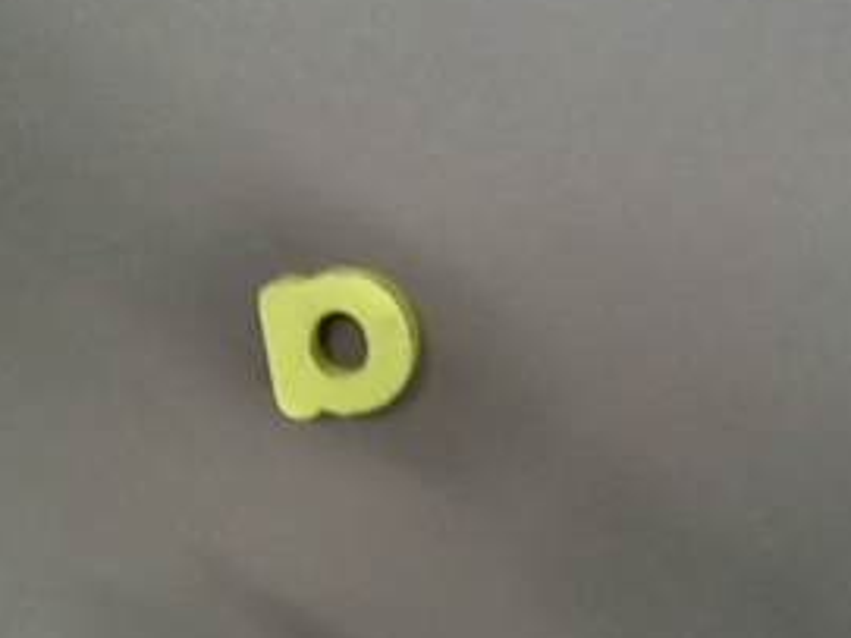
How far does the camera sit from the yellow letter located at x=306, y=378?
0.209 m

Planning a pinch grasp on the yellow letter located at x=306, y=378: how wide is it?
0.026 m

